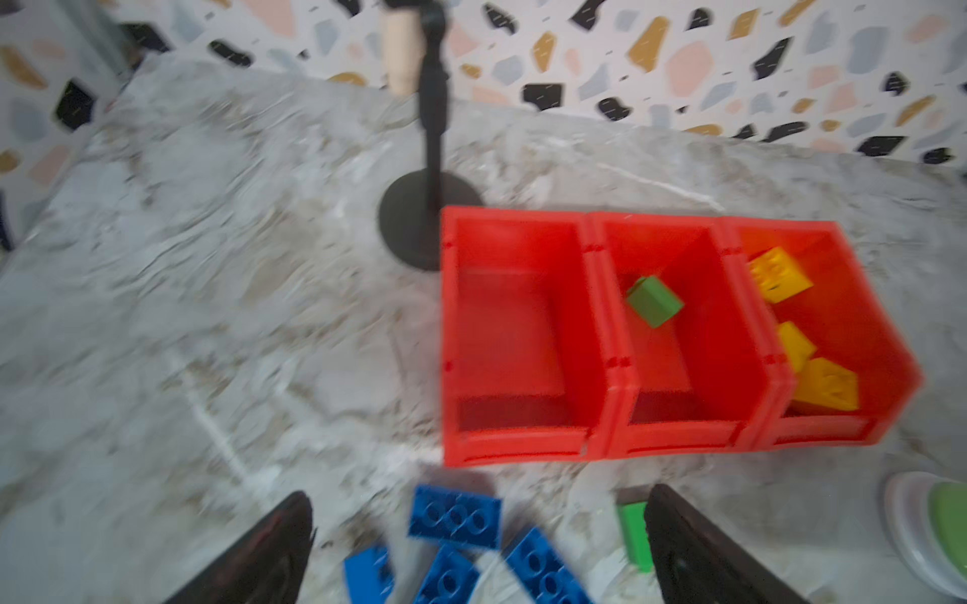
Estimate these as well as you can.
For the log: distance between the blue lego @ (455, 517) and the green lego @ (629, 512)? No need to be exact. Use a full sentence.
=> Measured in 3D, the distance from the blue lego @ (455, 517) to the green lego @ (629, 512) is 13 centimetres.
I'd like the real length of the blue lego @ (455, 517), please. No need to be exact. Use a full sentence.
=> At its longest, the blue lego @ (455, 517) measures roughly 6 centimetres.
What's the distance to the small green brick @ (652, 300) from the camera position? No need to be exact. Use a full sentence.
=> The z-distance from the camera to the small green brick @ (652, 300) is 31 centimetres.
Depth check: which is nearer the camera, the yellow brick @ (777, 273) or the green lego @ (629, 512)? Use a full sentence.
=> Measured from the camera, the closer of the yellow brick @ (777, 273) and the green lego @ (629, 512) is the green lego.
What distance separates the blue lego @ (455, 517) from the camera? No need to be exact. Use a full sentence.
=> From where the picture was taken, the blue lego @ (455, 517) is about 24 centimetres away.
